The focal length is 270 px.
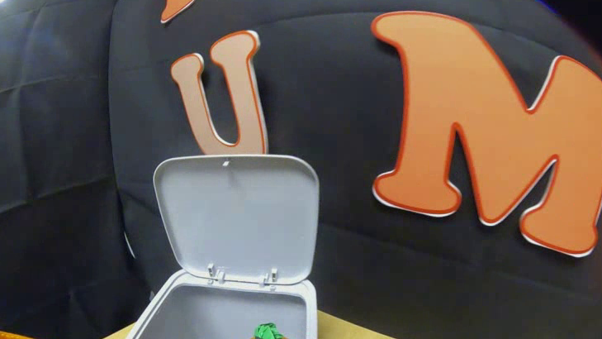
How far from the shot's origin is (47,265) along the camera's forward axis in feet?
1.696

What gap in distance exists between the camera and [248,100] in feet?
1.809

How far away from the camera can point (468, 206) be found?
0.400m

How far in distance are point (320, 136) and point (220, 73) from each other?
11.44 inches

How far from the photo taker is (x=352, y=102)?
0.458 meters

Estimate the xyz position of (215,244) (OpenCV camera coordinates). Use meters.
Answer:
(-0.132, 0.130, 0.385)

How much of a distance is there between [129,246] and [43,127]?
63.4 centimetres

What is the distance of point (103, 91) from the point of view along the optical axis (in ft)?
2.438

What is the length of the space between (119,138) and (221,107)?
1.489ft

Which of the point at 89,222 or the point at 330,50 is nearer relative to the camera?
the point at 330,50

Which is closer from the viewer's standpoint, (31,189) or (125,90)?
(31,189)

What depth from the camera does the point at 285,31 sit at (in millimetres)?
457

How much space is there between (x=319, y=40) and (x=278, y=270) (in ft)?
1.500

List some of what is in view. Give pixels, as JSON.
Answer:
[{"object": "bin", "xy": [225, 327]}]

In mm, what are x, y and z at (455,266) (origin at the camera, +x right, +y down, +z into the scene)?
(317, 192, 435)

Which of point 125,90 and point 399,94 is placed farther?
point 125,90

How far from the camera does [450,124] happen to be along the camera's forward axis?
0.377 meters

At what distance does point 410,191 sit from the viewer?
1.463 feet
